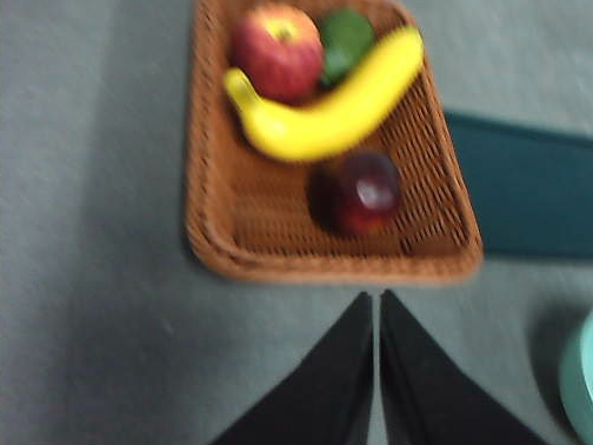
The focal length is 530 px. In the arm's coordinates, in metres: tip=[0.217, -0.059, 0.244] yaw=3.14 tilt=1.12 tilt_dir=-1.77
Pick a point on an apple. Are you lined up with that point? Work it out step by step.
Apple: pixel (279, 52)
Spot straight below the gripper: below the image
Error right in the image ≈ -0.022 m
Error up in the image ≈ 0.262 m
Image right, in the arm's axes = (cos(yaw), sin(yaw)) = (cos(3.14), sin(3.14)) = (-1.000, 0.002)
Image up, in the arm's axes = (-sin(yaw), cos(yaw)) = (-0.002, -1.000)
Move = error right × image right + error up × image up = -0.022 × (-1.000, 0.002) + 0.262 × (-0.002, -1.000) = (0.021, -0.262) m
New position = tip + move = (0.217, -0.059) + (0.021, -0.262) = (0.238, -0.321) m
Distance to move = √(0.021² + (-0.262)²) = 0.263 m
Lined up (within 0.02 m)? 0.263 ≥ 0.02, so no
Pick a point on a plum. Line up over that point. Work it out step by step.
Plum: pixel (358, 192)
Spot straight below the gripper: below the image
Error right in the image ≈ 0.047 m
Error up in the image ≈ 0.168 m
Image right, in the arm's axes = (cos(yaw), sin(yaw)) = (cos(3.14), sin(3.14)) = (-1.000, 0.002)
Image up, in the arm's axes = (-sin(yaw), cos(yaw)) = (-0.002, -1.000)
Move = error right × image right + error up × image up = 0.047 × (-1.000, 0.002) + 0.168 × (-0.002, -1.000) = (-0.047, -0.168) m
New position = tip + move = (0.217, -0.059) + (-0.047, -0.168) = (0.170, -0.227) m
Distance to move = √((-0.047)² + (-0.168)²) = 0.174 m
Already lined up (within 0.02 m)? 0.174 ≥ 0.02, so no
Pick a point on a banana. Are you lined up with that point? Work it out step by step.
Banana: pixel (334, 107)
Spot straight below the gripper: below the image
Error right in the image ≈ 0.028 m
Error up in the image ≈ 0.249 m
Image right, in the arm's axes = (cos(yaw), sin(yaw)) = (cos(3.14), sin(3.14)) = (-1.000, 0.002)
Image up, in the arm's axes = (-sin(yaw), cos(yaw)) = (-0.002, -1.000)
Move = error right × image right + error up × image up = 0.028 × (-1.000, 0.002) + 0.249 × (-0.002, -1.000) = (-0.028, -0.249) m
New position = tip + move = (0.217, -0.059) + (-0.028, -0.249) = (0.189, -0.308) m
Distance to move = √((-0.028)² + (-0.249)²) = 0.251 m
Lined up (within 0.02 m)? 0.251 ≥ 0.02, so no
